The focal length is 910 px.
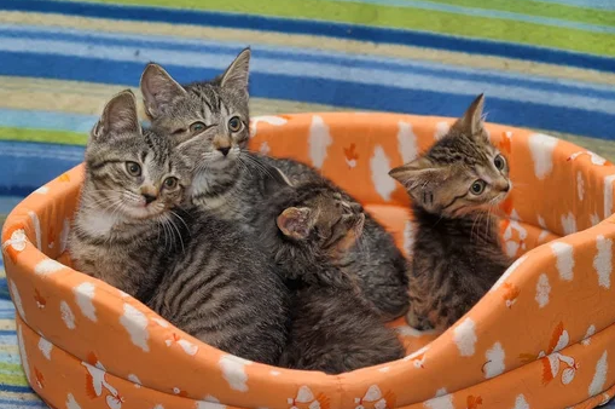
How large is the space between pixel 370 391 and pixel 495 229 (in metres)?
1.20

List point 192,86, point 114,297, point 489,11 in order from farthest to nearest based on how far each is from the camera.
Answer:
1. point 489,11
2. point 192,86
3. point 114,297

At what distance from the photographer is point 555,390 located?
2548 mm

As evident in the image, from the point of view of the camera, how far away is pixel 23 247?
8.50ft

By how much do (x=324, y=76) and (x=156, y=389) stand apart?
1861 millimetres

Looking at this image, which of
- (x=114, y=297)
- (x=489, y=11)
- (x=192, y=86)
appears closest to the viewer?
(x=114, y=297)

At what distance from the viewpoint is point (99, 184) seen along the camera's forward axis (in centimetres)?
277

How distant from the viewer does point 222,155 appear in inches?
117

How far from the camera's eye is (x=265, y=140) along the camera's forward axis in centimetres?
357

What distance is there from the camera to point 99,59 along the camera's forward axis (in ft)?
12.6

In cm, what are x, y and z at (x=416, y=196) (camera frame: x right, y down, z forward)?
(37, -3, 311)

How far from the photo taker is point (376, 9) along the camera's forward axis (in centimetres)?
383

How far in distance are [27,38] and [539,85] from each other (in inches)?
85.1

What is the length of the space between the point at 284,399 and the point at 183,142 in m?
1.02

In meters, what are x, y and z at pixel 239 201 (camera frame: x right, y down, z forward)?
(-0.23, -0.01, 3.09)

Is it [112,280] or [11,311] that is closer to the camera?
[112,280]

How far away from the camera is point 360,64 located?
3863 mm

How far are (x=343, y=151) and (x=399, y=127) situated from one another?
0.25m

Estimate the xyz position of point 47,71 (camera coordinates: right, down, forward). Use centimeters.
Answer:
(-110, -56, 384)

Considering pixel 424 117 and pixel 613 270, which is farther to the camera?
pixel 424 117

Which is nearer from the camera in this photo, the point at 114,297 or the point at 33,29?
the point at 114,297

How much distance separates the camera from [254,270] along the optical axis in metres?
2.65

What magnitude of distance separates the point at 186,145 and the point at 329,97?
1155 mm
